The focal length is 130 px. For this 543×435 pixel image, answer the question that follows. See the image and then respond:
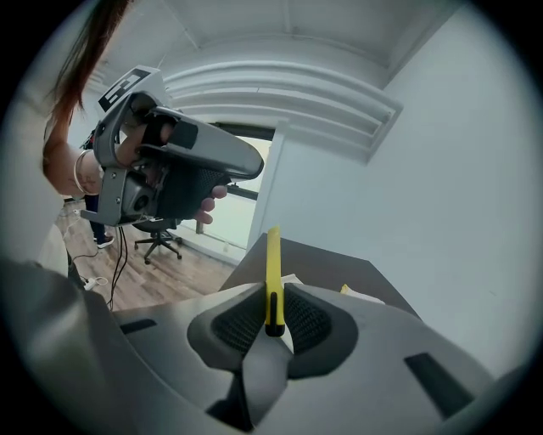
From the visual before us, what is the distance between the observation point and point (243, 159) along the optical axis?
96 mm

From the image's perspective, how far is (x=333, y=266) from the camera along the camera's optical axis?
0.657 m

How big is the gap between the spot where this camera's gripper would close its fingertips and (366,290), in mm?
662

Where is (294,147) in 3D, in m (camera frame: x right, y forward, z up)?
(0.250, 1.348, 0.823)

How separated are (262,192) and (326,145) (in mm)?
917

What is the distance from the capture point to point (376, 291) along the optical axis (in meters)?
0.494

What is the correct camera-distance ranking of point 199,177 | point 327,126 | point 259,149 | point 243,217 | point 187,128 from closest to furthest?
point 187,128, point 199,177, point 327,126, point 259,149, point 243,217

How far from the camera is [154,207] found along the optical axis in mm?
109

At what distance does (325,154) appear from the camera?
51.12 inches

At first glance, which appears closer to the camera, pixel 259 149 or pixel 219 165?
pixel 219 165

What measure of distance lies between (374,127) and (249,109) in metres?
1.517

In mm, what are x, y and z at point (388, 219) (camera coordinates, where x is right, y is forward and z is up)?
(844, 758, -1)

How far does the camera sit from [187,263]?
4.966 feet

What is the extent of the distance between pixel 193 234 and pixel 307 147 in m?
2.241

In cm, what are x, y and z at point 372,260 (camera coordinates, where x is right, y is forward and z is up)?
(75.9, 82.0, -31.4)

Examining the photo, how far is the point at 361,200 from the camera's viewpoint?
1.212m

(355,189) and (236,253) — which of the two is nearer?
(355,189)

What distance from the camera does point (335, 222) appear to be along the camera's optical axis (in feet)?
4.676

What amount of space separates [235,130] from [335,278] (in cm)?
217.4

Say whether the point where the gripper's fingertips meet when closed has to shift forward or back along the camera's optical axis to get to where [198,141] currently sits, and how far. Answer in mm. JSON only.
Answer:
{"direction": "back", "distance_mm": 29}

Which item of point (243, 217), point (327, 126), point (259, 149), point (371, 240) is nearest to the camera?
point (371, 240)

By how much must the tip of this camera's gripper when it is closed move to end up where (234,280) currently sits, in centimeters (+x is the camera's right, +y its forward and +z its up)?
(-12.5, 30.4, -15.9)

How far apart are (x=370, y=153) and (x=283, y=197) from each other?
113.5 centimetres

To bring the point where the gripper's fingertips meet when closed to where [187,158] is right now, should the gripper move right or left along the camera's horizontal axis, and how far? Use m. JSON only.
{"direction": "left", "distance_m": 0.057}

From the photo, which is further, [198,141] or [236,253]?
[236,253]

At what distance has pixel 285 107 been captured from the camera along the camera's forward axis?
49.19 inches

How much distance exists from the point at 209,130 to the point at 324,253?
852mm
